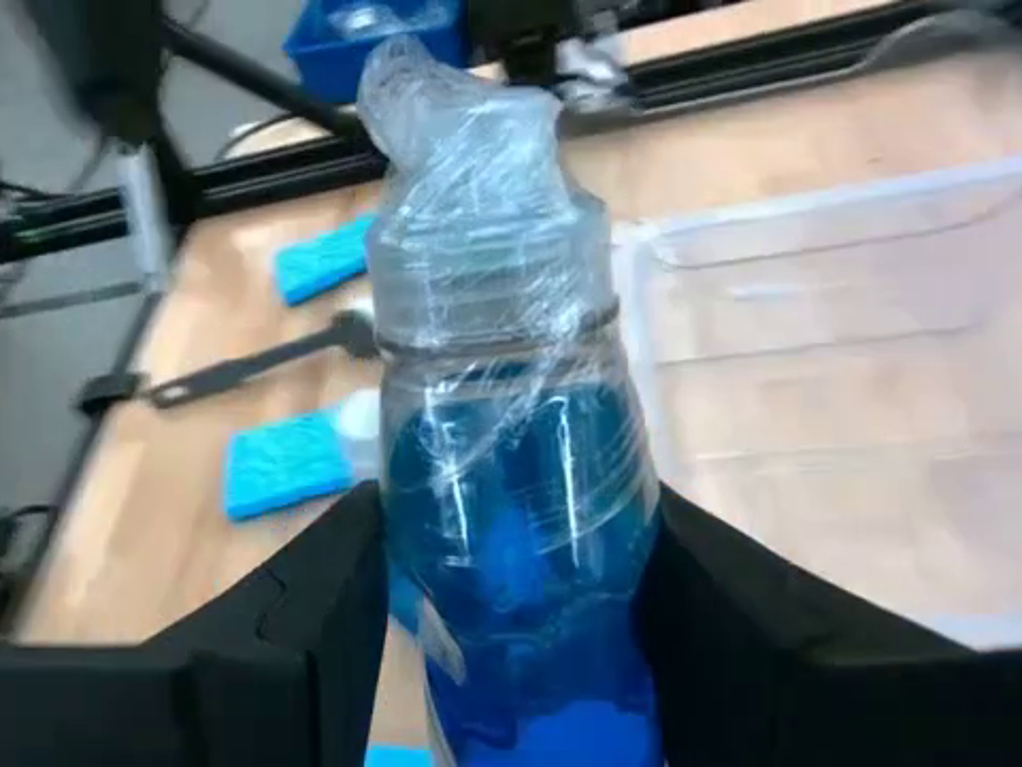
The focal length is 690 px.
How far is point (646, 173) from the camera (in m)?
0.576
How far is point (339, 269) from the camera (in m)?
0.579
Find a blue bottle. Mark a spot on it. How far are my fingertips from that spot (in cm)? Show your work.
Where the fingertips would meet: pixel (494, 507), depth ≈ 10.9 cm
Blue bottle: pixel (501, 491), depth ≈ 7.8 cm
Ahead = object depth − fingertip depth = 7.8 − 10.9 = -3.1 cm
Right of the fingertips ≈ -0.2 cm
Down from the fingertips ≈ -0.7 cm
Straight-line distance = √(ahead² + right² + down²) = √((-3.1)² + (-0.2)² + (-0.7)²) = 3.2 cm
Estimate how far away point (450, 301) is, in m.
0.078
